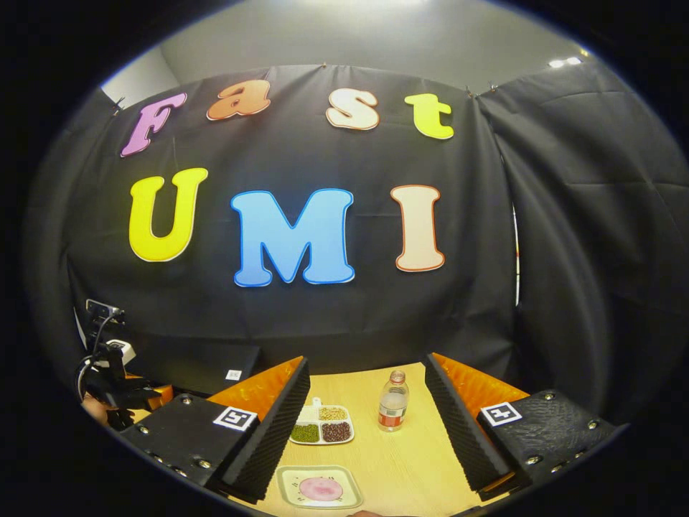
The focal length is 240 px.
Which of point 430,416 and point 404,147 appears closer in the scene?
point 430,416

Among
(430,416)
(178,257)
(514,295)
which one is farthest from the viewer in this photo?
(514,295)

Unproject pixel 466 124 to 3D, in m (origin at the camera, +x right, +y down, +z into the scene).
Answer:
(0.429, -0.559, 0.611)

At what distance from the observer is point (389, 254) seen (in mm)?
609

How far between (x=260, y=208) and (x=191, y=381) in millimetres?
480

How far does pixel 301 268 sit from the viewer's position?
1.883 feet

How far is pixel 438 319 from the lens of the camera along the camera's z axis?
662mm

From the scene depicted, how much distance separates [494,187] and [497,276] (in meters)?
0.341

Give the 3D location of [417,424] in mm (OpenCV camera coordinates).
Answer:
(164, 449, 392)

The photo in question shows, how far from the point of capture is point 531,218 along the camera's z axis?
21.32 inches

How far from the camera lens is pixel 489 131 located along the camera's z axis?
1.962ft

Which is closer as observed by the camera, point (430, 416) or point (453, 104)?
point (430, 416)

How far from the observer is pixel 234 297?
0.550m

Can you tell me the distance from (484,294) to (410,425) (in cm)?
50.6

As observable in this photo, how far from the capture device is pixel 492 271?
63.4cm

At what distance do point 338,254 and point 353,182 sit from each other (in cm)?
21.8

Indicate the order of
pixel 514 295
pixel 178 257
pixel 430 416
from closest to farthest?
pixel 430 416, pixel 178 257, pixel 514 295

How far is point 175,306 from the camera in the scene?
1.690ft

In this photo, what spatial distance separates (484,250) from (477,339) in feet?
1.135

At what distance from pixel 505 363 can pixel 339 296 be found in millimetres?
707

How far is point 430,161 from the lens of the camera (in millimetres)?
604

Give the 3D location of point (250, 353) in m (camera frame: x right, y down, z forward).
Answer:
(-0.225, 0.249, 0.464)

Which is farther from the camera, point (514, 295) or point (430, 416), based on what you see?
point (514, 295)
